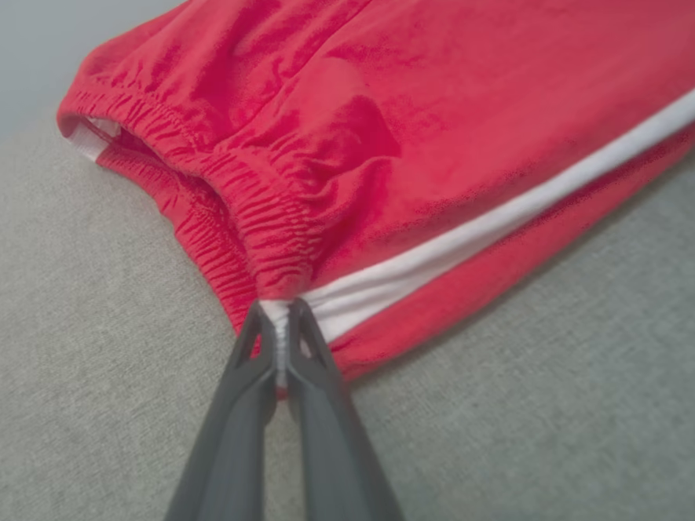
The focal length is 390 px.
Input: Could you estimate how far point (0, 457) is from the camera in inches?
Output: ~4.6 inches.
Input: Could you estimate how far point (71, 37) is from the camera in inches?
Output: ~18.9 inches.
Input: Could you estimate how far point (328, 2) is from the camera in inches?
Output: ~7.2 inches.
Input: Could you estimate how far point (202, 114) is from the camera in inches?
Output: ~5.7 inches.
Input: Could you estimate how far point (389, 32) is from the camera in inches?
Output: ~6.6 inches.
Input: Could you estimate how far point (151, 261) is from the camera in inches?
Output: ~5.9 inches.
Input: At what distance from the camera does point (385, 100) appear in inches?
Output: ~6.2 inches.
